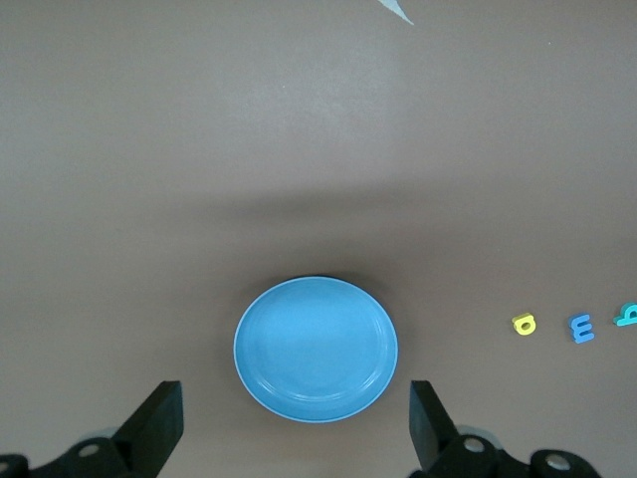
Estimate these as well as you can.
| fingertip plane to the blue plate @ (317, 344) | 31.1 cm |
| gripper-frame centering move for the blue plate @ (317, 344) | right by 0.4 cm; down by 9.1 cm |
